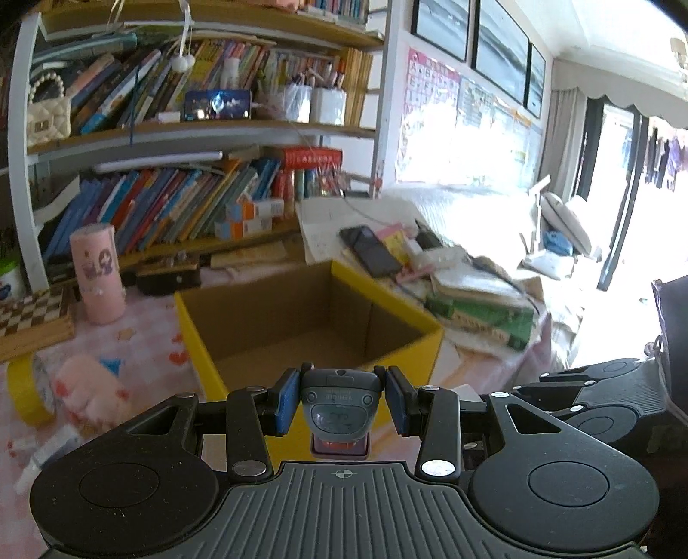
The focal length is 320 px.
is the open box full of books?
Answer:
No, the part of the box I can see inside looks empty.
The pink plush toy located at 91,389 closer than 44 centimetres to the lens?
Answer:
yes
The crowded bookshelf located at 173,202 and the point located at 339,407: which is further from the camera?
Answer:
crowded bookshelf
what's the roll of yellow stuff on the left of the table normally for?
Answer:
It looks like a roll of tape, normally used for sticking or sealing things.
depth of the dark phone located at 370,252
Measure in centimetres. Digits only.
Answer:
70.0
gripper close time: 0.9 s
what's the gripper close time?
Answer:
The gripper close time is 0.9 s.
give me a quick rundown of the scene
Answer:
A black gripper is working over a cluttered table with a checked cloth, with an open box in front of it. Shelves packed with books stand behind the table on the left. On the right there are piles of papers and a bright doorway.
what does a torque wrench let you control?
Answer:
It lets you control how tightly a bolt or nut is turned.
